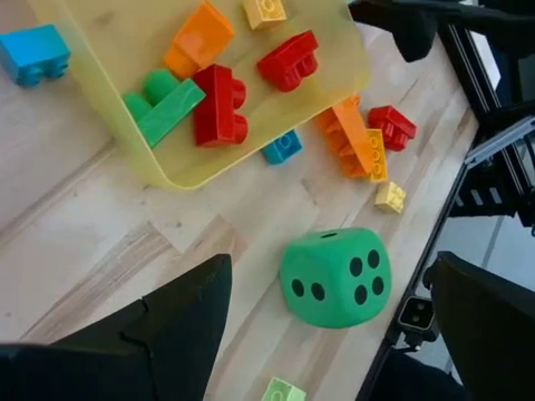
<question>Scanning the image from left to right, is the green block near <334, 269> passed before the orange block near <206, 33>?</question>
<answer>no</answer>
<question>Would the green block near <334, 269> have to move rightward in the image to sit directly above or below the orange block near <206, 33>?</question>
<answer>no</answer>
